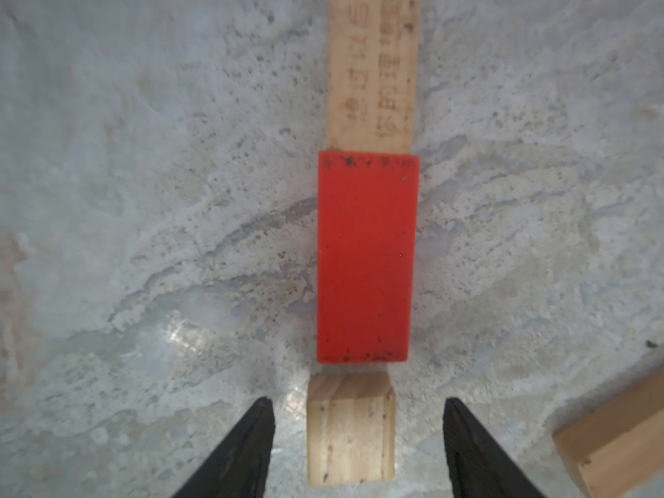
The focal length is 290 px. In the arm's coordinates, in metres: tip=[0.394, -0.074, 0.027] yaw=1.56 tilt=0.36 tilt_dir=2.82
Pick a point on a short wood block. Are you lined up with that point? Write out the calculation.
Short wood block: at (352, 433)
Going straight down, the gripper lands at: (360, 409)
Error right in the picture: about -0.003 m
Error up in the picture: about -0.006 m
Picture right, in the arm's axes = (cos(yaw), sin(yaw)) = (cos(1.56), sin(1.56)) = (0.011, 1.000)
Picture up, in the arm's axes = (-sin(yaw), cos(yaw)) = (-1.000, 0.011)
Move = error right * picture right + error up * picture up = -0.003 * (0.011, 1.000) + (-0.006) * (-1.000, 0.011) = (0.006, -0.003) m
Goal = tip + move = (0.394, -0.074) + (0.006, -0.003) = (0.400, -0.077) m
Length of the move = sqrt(0.006^2 + (-0.003)^2) = 0.007 m
Lined up (within 0.02 m)? 0.007 < 0.02, so yes
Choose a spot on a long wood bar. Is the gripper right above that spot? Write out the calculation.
Long wood bar: at (373, 67)
Going straight down, the gripper lands at: (360, 409)
Error right in the picture: about 0.004 m
Error up in the picture: about 0.097 m
Picture right, in the arm's axes = (cos(yaw), sin(yaw)) = (cos(1.56), sin(1.56)) = (0.011, 1.000)
Picture up, in the arm's axes = (-sin(yaw), cos(yaw)) = (-1.000, 0.011)
Move = error right * picture right + error up * picture up = 0.004 * (0.011, 1.000) + 0.097 * (-1.000, 0.011) = (-0.097, 0.005) m
Goal = tip + move = (0.394, -0.074) + (-0.097, 0.005) = (0.297, -0.069) m
Length of the move = sqrt((-0.097)^2 + 0.005^2) = 0.097 m
Lined up (within 0.02 m)? 0.097 >= 0.02, so no
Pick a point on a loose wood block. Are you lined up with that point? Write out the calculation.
Loose wood block: at (656, 420)
Going straight down, the gripper lands at: (360, 409)
Error right in the picture: about 0.112 m
Error up in the picture: about -0.012 m
Picture right, in the arm's axes = (cos(yaw), sin(yaw)) = (cos(1.56), sin(1.56)) = (0.011, 1.000)
Picture up, in the arm's axes = (-sin(yaw), cos(yaw)) = (-1.000, 0.011)
Move = error right * picture right + error up * picture up = 0.112 * (0.011, 1.000) + (-0.012) * (-1.000, 0.011) = (0.013, 0.112) m
Goal = tip + move = (0.394, -0.074) + (0.013, 0.112) = (0.407, 0.038) m
Length of the move = sqrt(0.013^2 + 0.112^2) = 0.113 m
Lined up (within 0.02 m)? 0.113 >= 0.02, so no
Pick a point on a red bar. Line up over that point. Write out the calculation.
Red bar: at (364, 256)
Going straight down, the gripper lands at: (360, 409)
Error right in the picture: about 0.001 m
Error up in the picture: about 0.049 m
Picture right, in the arm's axes = (cos(yaw), sin(yaw)) = (cos(1.56), sin(1.56)) = (0.011, 1.000)
Picture up, in the arm's axes = (-sin(yaw), cos(yaw)) = (-1.000, 0.011)
Move = error right * picture right + error up * picture up = 0.001 * (0.011, 1.000) + 0.049 * (-1.000, 0.011) = (-0.049, 0.002) m
Goal = tip + move = (0.394, -0.074) + (-0.049, 0.002) = (0.345, -0.072) m
Length of the move = sqrt((-0.049)^2 + 0.002^2) = 0.049 m
Already lined up (within 0.02 m)? 0.049 >= 0.02, so no
